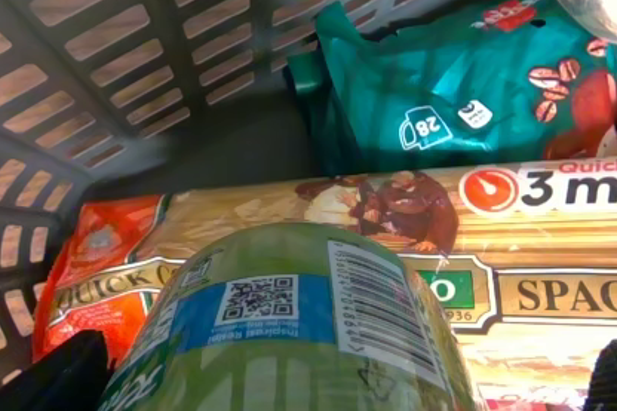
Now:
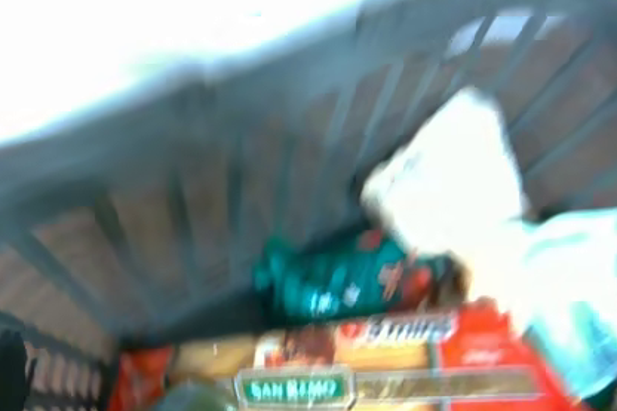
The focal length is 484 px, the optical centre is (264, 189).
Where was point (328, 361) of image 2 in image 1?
[442, 246]
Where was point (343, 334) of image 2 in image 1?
[471, 198]
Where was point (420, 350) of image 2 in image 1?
out of view
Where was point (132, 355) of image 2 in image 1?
[99, 206]
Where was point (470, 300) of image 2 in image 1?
out of view
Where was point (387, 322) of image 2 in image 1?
[564, 178]
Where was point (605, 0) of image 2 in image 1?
out of view
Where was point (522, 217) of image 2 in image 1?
out of view
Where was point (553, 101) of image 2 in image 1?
out of view
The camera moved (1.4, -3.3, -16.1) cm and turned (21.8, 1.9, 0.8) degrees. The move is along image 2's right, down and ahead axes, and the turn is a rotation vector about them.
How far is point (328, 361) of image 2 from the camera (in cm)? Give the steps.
Same point in image 1: (442, 246)
Lens distortion: small
Without the rotation = (442, 246) rotated by (-21.8, -1.9, -0.8) degrees = (448, 447)
Disparity in x = 448 - 328 = 120 px
Pixels from centre = 448 - 264 = 184 px
Depth = (focal length · move right - pixels from centre · move ahead) / disparity = (484 · 1.4 - 184 · (-16.1)) / 120 = (677.6 - (-2962.4)) / 120 = 3640 / 120 = 30.3 cm
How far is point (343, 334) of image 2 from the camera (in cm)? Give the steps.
Same point in image 1: (471, 198)
Lens distortion: small
Without the rotation = (471, 198) rotated by (-21.8, -1.9, -0.8) degrees = (470, 388)
Disparity in x = 470 - 343 = 127 px
Pixels from centre = 470 - 264 = 206 px
Depth = (focal length · move right - pixels from centre · move ahead) / disparity = (484 · 1.4 - 206 · (-16.1)) / 127 = (677.6 - (-3316.6)) / 127 = 3994.2 / 127 = 31.5 cm
